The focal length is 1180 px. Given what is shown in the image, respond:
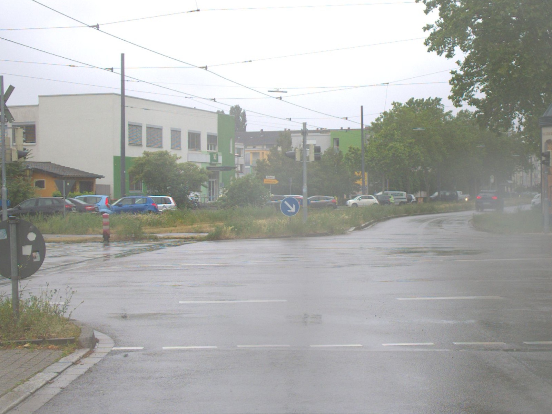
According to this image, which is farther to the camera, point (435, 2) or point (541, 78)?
point (435, 2)

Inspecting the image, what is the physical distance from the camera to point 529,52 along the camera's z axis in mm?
48906

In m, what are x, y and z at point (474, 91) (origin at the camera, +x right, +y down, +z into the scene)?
(9.30, -5.35, 55.32)

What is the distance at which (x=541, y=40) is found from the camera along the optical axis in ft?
160

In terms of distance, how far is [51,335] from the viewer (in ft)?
35.6

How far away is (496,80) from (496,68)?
655cm

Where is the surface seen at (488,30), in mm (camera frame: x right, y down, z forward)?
(9022, -7443, 50211)

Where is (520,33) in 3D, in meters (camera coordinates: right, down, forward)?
(10.22, -7.20, 49.32)

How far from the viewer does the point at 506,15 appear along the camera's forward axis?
4972 cm

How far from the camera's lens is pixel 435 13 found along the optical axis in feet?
179

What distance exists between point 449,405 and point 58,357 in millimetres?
3777

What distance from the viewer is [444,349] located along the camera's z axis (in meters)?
11.0

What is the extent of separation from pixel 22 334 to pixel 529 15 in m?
42.3

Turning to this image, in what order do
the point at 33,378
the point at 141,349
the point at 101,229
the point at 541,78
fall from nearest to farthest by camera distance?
the point at 33,378
the point at 141,349
the point at 101,229
the point at 541,78

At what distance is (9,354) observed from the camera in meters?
10.5

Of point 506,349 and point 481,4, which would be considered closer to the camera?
point 506,349

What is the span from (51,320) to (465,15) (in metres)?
40.8

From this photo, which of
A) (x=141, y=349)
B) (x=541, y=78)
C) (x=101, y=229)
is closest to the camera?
(x=141, y=349)

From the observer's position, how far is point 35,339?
10757 mm

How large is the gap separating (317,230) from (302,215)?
671 mm

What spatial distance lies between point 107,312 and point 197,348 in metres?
3.57

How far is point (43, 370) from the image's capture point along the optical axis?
9689mm

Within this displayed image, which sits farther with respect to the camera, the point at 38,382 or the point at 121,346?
the point at 121,346
